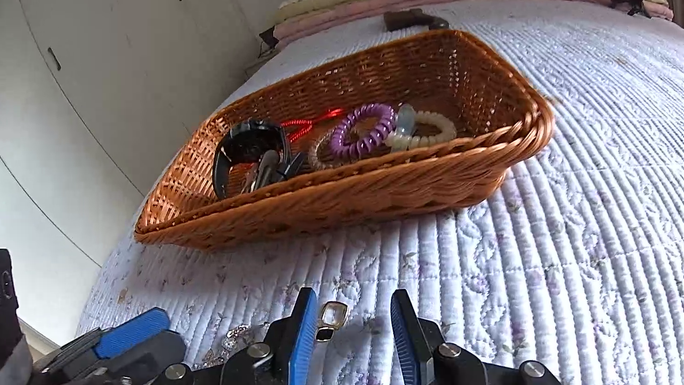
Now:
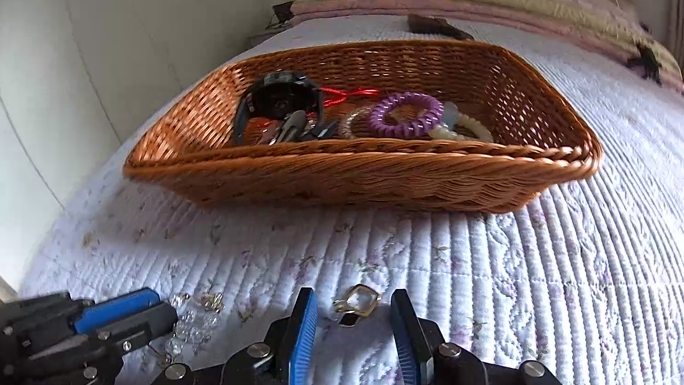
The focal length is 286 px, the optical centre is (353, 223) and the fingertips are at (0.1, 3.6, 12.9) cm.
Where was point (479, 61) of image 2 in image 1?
[436, 51]
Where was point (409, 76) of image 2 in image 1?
[372, 85]
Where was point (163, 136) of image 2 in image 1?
[163, 198]
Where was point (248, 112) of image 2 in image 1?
[227, 162]
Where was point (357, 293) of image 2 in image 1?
[331, 310]
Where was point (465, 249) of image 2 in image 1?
[433, 251]
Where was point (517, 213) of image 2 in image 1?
[491, 200]
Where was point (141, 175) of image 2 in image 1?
[148, 239]
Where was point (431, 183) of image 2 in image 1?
[384, 196]
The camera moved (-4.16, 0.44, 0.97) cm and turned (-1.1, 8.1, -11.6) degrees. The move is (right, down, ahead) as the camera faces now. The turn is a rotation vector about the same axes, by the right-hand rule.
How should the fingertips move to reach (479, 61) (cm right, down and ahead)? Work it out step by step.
Same point in image 1: (436, 51)
Lens distortion: too large to triangulate
Depth: about 20.9 cm
Right of the camera: about 11.3 cm
Down from the camera: about -14.5 cm
From the fingertips = (right, down, depth) - fingertips = (11.3, -14.5, 20.9) - (0.1, 3.6, 12.9) = (11.2, -18.1, 8.0) cm
Would the fingertips close on that exact spot? no
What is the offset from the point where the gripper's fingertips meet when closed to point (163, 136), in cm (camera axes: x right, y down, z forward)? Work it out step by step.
Same point in image 1: (163, 198)
Lens distortion: noticeable, but triangulation still works here
With the camera's turn undone = (163, 198) rotated by (1.1, -8.1, 11.6) degrees = (109, 143)
Parallax in x = 109 - 163 = -54 px
Pixels from centre = 109 - 353 = -244 px
Depth = (focal length * move right - pixels from centre * move ahead) / parallax = (286 * (-4.16) - (-244) * 0.97) / (-54) = (-1189.76 - (-236.68)) / (-54) = -953.08 / (-54) = 17.6 cm
Right of the camera: about -14.5 cm
Down from the camera: about -6.7 cm
From the fingertips = (right, down, depth) - fingertips = (-14.5, -6.7, 17.6) - (0.1, 3.6, 12.9) = (-14.6, -10.3, 4.7) cm
Would the fingertips close on that exact spot? no
